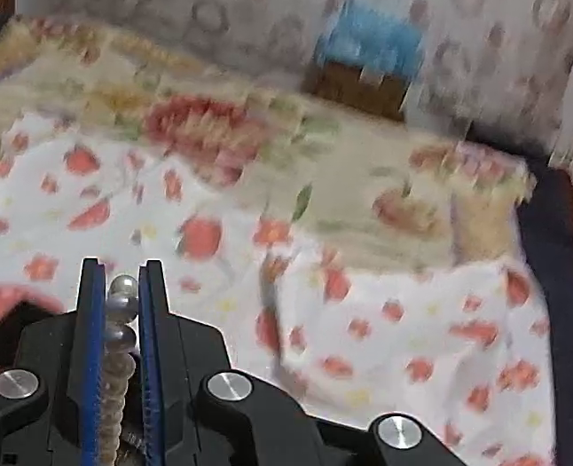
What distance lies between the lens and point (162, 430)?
78 mm

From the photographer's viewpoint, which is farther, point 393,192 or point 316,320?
point 393,192

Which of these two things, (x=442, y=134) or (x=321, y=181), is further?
(x=442, y=134)

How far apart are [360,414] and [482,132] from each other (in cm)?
166.7

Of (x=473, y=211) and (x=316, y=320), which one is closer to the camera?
(x=316, y=320)

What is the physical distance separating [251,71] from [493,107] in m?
0.970

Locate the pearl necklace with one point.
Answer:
(119, 327)

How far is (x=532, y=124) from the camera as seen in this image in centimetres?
194.3

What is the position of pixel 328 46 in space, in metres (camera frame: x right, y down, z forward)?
(0.170, -0.647, 1.873)

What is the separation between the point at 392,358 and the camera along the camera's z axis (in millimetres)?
704

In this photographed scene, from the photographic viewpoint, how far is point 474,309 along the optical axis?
2.725 feet

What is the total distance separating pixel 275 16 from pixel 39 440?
2.056 m

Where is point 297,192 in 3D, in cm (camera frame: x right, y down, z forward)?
(2.2, -7.7, 105.6)

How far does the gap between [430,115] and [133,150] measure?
1.390 meters

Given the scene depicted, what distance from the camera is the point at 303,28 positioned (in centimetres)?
196.9

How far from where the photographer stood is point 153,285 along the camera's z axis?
4.31 inches

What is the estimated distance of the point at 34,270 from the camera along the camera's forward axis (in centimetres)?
63.5

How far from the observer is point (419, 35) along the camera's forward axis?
185.9 cm
